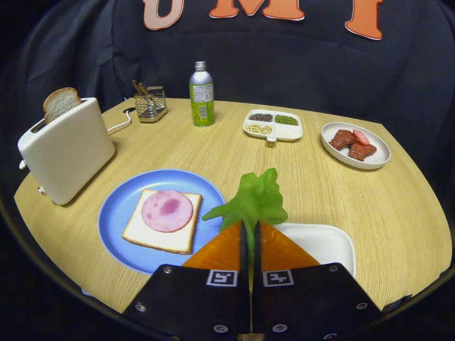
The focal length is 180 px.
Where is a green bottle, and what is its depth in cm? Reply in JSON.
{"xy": [201, 79], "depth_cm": 40.7}
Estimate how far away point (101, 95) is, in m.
0.69
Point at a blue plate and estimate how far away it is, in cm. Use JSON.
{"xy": [142, 258], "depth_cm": 16.2}
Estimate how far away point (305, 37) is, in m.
0.51
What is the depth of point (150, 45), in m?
0.64
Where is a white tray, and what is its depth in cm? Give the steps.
Location: (284, 132)
Opposite edges: (243, 122), (302, 130)
Size in pixels = sqrt((302 - 243)^2 + (130 - 122)^2) = 60 px
Actual size: about 16.2 cm
Distance from the camera = focal length * actual size / size in pixels = 180 * 16.2 / 60 = 48.6 cm
